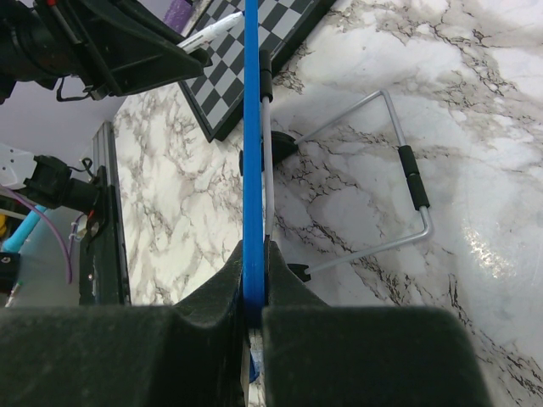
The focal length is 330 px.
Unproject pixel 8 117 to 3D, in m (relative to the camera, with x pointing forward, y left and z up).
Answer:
(0.806, 0.651, 0.215)

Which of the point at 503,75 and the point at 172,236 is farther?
the point at 172,236

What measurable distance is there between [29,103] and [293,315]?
1.009 m

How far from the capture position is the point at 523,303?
18.9cm

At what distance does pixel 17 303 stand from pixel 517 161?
3.625ft

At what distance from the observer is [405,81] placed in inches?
11.55

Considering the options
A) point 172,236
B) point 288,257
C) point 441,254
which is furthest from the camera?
point 172,236

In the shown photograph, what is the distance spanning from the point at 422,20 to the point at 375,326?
0.350m

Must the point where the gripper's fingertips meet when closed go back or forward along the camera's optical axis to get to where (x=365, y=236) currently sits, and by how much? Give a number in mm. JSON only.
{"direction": "forward", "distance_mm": 121}

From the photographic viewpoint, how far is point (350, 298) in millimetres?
261

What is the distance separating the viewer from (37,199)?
0.609m

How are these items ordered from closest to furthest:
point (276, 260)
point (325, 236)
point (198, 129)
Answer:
point (276, 260) < point (325, 236) < point (198, 129)

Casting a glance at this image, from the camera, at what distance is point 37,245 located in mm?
934

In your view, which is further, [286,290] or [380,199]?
[380,199]

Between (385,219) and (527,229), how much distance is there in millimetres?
91

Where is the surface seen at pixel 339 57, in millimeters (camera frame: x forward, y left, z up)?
(360, -72, 161)

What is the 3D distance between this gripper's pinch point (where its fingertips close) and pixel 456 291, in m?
0.145

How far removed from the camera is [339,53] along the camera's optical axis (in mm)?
363

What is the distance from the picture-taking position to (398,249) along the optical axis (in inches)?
9.78

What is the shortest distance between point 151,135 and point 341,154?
1.508 feet

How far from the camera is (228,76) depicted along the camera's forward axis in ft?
1.537

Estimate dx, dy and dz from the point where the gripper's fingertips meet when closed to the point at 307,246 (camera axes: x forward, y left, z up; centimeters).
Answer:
(15.6, -3.7, -1.8)

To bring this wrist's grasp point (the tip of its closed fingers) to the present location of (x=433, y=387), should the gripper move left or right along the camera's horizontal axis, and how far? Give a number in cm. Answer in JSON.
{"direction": "right", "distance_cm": 2.0}

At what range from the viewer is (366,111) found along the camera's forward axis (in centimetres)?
31.1

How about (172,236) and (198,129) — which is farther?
(198,129)

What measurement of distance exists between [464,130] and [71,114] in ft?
3.033

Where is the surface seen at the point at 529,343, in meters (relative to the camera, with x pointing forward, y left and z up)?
(0.182, -0.142, -0.077)
